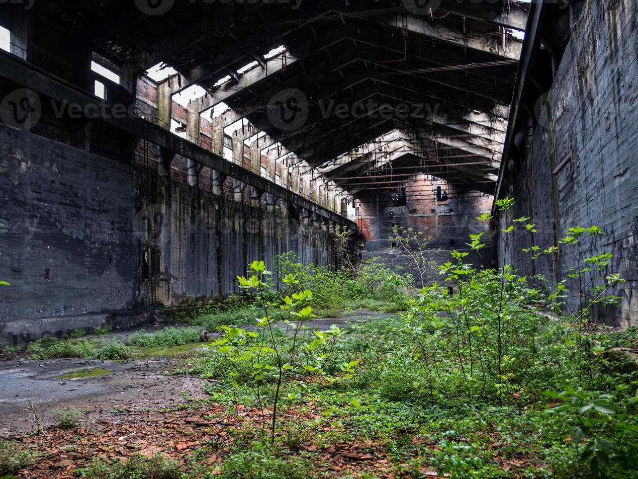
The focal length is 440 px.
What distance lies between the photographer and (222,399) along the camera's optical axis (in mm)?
4373

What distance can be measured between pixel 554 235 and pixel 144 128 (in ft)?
34.7

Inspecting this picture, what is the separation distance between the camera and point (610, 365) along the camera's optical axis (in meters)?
3.63

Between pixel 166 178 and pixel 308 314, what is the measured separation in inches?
447

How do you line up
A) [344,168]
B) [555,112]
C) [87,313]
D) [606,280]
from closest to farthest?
[606,280]
[555,112]
[87,313]
[344,168]

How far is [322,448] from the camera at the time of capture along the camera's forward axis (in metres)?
3.10

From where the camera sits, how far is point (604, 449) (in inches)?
72.3

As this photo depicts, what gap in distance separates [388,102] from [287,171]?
657 cm

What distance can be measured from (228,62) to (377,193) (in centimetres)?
1836

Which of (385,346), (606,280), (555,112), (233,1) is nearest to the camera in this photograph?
(606,280)

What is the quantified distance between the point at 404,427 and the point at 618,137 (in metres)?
4.38

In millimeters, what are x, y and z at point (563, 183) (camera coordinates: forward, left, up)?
(8234, -4604, 1047)

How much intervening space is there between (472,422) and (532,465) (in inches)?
28.4

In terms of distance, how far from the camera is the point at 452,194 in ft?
96.3

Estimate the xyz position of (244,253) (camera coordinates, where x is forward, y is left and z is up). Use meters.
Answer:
(17.46, 2.97, -0.55)

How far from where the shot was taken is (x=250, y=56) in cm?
1516

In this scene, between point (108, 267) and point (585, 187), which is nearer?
point (585, 187)

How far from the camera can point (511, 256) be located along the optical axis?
17553 mm

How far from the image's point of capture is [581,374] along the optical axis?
3649 mm

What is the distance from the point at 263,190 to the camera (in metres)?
18.9

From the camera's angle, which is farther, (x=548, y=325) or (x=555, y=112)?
(x=555, y=112)

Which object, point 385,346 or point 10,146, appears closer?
point 385,346

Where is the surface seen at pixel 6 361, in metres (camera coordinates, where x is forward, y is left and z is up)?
(7.14, 5.05, -1.96)
